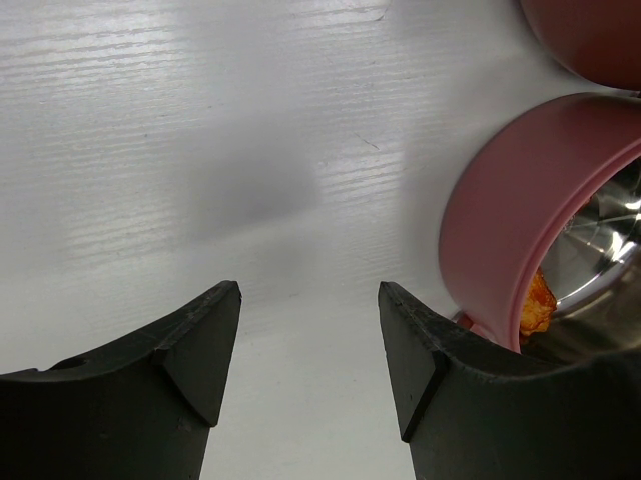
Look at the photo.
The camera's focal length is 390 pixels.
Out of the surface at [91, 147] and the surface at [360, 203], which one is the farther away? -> I think the surface at [360, 203].
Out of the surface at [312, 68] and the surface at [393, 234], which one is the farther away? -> I think the surface at [393, 234].
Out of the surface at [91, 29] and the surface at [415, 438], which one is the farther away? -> I think the surface at [91, 29].
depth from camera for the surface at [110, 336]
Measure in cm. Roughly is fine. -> It's 20 centimeters away.
